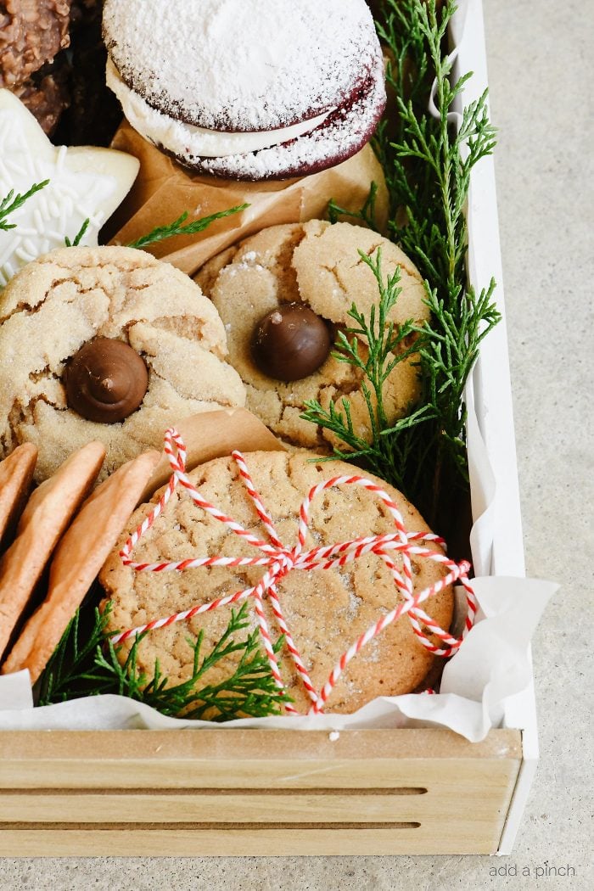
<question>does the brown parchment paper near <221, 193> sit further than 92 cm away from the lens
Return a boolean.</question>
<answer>false</answer>
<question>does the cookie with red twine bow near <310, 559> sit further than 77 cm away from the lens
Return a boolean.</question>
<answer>false</answer>
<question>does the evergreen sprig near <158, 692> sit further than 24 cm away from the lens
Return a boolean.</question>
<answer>true</answer>
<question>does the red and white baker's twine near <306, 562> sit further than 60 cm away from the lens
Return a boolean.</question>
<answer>false</answer>
